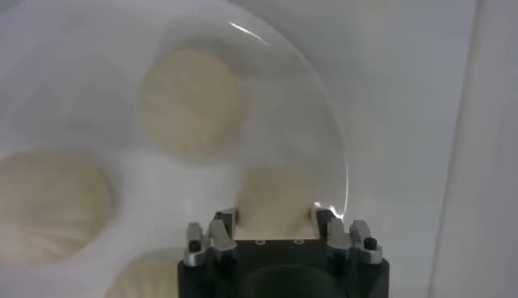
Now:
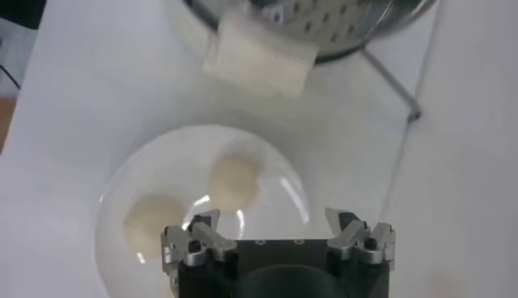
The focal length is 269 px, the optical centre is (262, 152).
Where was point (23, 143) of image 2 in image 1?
out of view
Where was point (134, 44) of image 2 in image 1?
out of view
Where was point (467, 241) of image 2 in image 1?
out of view
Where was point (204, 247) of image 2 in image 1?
on the gripper
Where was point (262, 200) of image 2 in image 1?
[249, 129]
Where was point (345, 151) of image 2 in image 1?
[381, 28]
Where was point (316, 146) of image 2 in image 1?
[330, 23]
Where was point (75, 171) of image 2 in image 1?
out of view
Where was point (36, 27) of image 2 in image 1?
out of view
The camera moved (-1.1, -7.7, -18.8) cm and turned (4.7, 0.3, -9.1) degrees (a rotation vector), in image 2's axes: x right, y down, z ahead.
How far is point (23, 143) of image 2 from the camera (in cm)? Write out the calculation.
In image 1: out of view, so can't triangulate
Depth by eye ~ 33.6 cm
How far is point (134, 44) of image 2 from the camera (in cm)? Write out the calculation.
In image 1: out of view, so can't triangulate
Depth by eye ~ 36.0 cm
